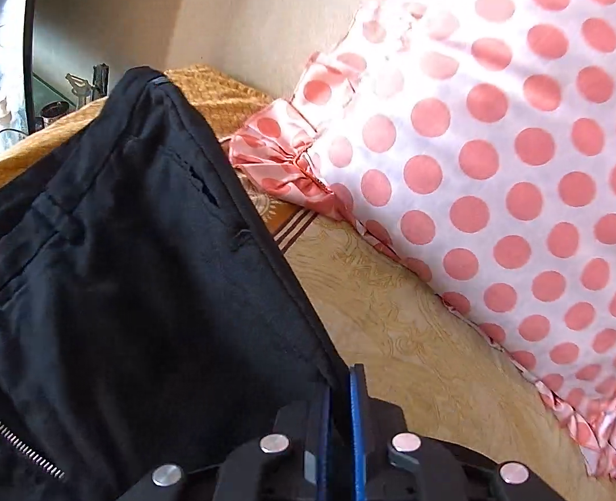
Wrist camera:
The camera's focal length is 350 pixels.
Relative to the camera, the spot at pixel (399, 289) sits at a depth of 286 mm.
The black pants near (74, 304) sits 162 mm from the camera.
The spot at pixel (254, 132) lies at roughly 326 mm from the camera.
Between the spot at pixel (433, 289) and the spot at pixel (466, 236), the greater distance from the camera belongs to the spot at pixel (433, 289).
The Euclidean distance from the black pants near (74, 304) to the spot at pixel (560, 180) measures 322 mm.
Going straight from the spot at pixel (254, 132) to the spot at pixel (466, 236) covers 215 mm.
